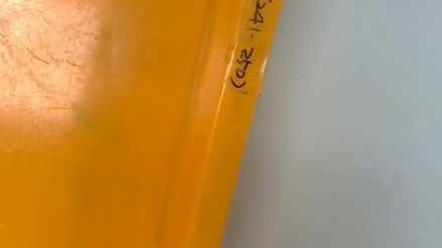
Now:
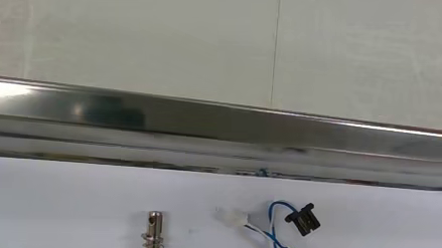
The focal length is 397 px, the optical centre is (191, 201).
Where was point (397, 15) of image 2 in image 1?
out of view
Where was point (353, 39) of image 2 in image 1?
out of view
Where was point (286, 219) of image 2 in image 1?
out of view
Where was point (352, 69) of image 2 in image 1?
out of view
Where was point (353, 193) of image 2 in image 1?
out of view
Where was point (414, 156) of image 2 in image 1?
out of view
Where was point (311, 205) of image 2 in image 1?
out of view
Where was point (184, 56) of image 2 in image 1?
out of view
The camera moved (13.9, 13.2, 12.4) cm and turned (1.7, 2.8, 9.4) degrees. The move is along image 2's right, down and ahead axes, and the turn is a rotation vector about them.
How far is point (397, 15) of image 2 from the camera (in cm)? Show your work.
Match in image 1: out of view, so can't triangulate
Depth ≈ 17.0 cm
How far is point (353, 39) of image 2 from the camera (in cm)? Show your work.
Match in image 1: out of view, so can't triangulate
Depth ≈ 16.8 cm
